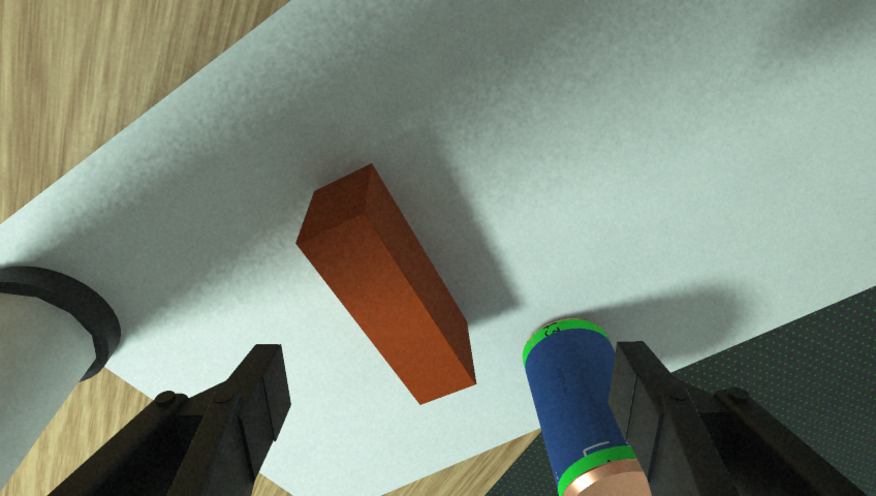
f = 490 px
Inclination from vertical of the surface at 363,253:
90 degrees
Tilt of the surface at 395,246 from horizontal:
90 degrees
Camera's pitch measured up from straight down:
33 degrees
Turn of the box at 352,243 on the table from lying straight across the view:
64 degrees
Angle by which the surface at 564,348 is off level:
90 degrees
